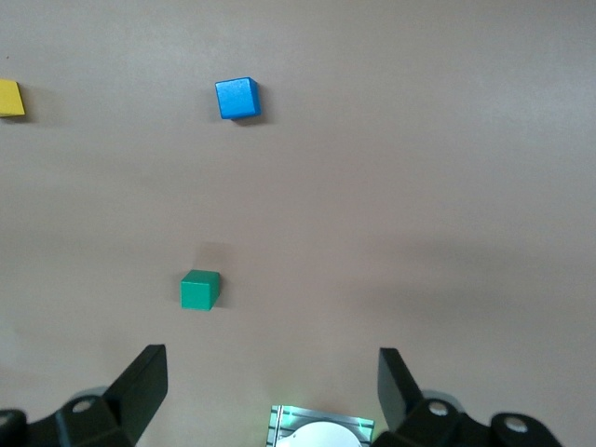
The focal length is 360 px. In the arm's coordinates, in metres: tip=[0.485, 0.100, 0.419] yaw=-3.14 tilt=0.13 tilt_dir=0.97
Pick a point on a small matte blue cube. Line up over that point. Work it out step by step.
Small matte blue cube: at (238, 101)
Going straight down, the gripper lands at: (311, 202)
Offset right in the image ≈ -0.098 m
Offset up in the image ≈ 0.150 m
Image right, in the arm's axes = (cos(yaw), sin(yaw)) = (cos(-3.14), sin(-3.14)) = (-1.000, -0.002)
Image up, in the arm's axes = (-sin(yaw), cos(yaw)) = (0.002, -1.000)
Move = offset right × image right + offset up × image up = -0.098 × (-1.000, -0.002) + 0.150 × (0.002, -1.000) = (0.098, -0.150) m
Goal = tip + move = (0.485, 0.100) + (0.098, -0.150) = (0.583, -0.050) m
Length of the move = √(0.098² + (-0.150)²) = 0.179 m
Already lined up (within 0.02 m)? 0.179 ≥ 0.02, so no
